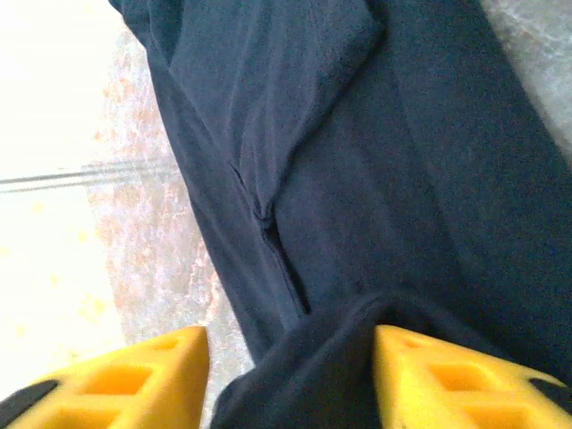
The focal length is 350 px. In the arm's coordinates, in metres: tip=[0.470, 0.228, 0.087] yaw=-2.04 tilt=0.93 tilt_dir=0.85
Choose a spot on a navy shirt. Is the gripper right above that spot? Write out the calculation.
Navy shirt: pixel (402, 134)
Going straight down, the gripper lands at: (403, 290)
Gap right in the image ≈ -0.006 m
Gap up in the image ≈ 0.053 m
Image right, in the arm's axes = (cos(yaw), sin(yaw)) = (cos(-2.04), sin(-2.04)) = (-0.452, -0.892)
Image up, in the arm's axes = (-sin(yaw), cos(yaw)) = (0.892, -0.452)
Move = gap right × image right + gap up × image up = -0.006 × (-0.452, -0.892) + 0.053 × (0.892, -0.452) = (0.050, -0.019) m
New position = tip + move = (0.470, 0.228) + (0.050, -0.019) = (0.520, 0.209) m
Length of the move = √(0.050² + (-0.019)²) = 0.053 m
Lined up (within 0.02 m)? 0.053 ≥ 0.02, so no
